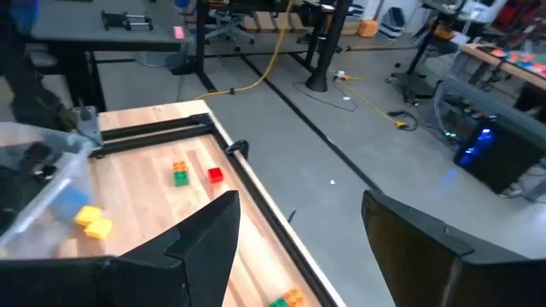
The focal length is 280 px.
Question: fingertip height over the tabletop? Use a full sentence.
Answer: To bring its tips level with the tabletop, the hand must descend 18.0 inches.

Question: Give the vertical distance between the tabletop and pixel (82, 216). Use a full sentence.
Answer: Relative to the tabletop, the height of pixel (82, 216) is 1.2 inches.

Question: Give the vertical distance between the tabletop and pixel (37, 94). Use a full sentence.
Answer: Pixel (37, 94) is 7.7 inches above the tabletop.

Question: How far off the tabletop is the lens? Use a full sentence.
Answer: The camera is 21.3 inches above the tabletop.

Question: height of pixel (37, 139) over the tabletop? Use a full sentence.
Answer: Pixel (37, 139) is 5.0 inches above the tabletop.

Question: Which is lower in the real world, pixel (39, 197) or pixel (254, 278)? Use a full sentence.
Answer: Of pixel (39, 197) and pixel (254, 278), pixel (254, 278) is lower.

